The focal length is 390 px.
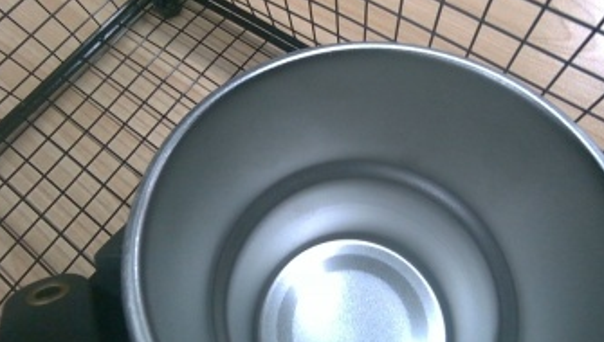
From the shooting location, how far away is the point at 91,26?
8.30 inches

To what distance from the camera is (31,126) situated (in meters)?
0.191

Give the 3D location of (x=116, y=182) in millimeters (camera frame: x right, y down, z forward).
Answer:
(-80, 5, 175)

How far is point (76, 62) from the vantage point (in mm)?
199

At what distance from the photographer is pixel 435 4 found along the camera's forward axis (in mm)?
190

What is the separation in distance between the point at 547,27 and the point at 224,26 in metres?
0.156

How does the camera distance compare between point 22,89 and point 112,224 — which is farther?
point 22,89

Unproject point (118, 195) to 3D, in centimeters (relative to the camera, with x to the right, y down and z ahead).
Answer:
(-7.8, 1.0, 17.2)

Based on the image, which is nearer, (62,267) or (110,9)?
(62,267)

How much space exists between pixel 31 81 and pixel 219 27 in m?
0.097

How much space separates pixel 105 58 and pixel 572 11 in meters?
0.228

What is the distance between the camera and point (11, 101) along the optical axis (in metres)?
0.199

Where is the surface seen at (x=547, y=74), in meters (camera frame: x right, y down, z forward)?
(0.110, -0.043, 0.169)

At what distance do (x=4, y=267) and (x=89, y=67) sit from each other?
0.321 ft

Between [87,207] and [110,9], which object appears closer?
[87,207]

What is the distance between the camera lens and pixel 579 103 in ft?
0.538

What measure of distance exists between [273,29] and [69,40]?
10.8 cm

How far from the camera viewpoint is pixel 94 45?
201mm

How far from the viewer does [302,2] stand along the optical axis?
7.74 inches

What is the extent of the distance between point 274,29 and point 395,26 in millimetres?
56

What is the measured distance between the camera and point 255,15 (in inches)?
7.53
